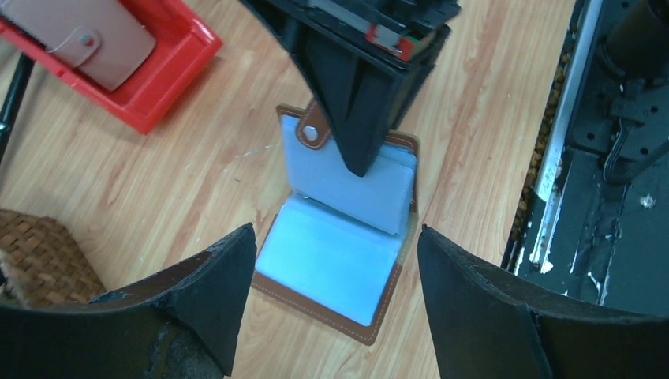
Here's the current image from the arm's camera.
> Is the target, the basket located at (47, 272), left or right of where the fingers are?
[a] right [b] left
[b]
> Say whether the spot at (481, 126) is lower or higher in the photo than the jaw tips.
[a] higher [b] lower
[a]
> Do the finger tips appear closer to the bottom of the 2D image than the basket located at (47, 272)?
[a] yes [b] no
[b]
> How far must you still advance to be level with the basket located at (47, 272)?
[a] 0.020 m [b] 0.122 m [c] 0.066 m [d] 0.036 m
[d]
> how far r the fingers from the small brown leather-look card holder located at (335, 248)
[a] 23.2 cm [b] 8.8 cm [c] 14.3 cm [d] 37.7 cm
[b]
